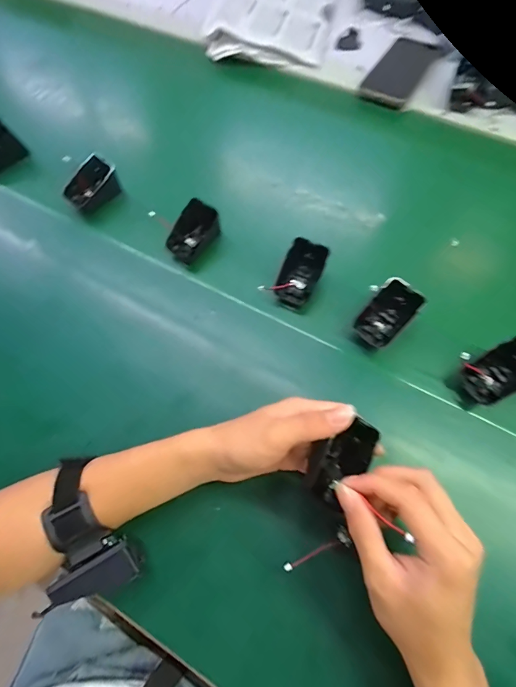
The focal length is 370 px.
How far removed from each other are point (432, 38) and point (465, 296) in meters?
0.436

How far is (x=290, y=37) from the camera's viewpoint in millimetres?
599

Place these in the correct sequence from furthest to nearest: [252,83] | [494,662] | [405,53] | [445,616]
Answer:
1. [252,83]
2. [405,53]
3. [494,662]
4. [445,616]

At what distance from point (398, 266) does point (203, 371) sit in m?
0.517

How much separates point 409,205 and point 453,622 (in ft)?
2.115

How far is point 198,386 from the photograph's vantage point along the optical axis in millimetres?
386

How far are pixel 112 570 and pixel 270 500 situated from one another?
5.40 inches

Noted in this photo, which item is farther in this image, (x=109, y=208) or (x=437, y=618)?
(x=109, y=208)

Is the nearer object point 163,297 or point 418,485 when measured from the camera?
point 418,485

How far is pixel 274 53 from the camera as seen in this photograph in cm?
59.1

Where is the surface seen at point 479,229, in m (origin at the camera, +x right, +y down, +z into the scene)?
(0.384, -0.199, 0.641)

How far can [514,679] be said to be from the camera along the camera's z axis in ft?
0.937

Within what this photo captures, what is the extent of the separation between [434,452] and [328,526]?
0.124 m

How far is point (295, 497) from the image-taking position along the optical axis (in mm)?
330

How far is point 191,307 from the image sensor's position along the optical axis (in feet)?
1.361

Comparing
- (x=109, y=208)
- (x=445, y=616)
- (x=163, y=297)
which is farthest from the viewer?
(x=109, y=208)

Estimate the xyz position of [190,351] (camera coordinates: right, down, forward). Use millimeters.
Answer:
(-73, 9, 401)

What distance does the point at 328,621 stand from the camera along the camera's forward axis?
0.296m

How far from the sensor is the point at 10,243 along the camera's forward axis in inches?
18.63

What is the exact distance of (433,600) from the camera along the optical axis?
0.216 m

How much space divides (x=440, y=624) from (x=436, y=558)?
0.122 ft

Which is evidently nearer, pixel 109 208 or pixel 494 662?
pixel 494 662

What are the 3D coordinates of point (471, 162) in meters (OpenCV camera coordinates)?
(0.341, -0.290, 0.592)
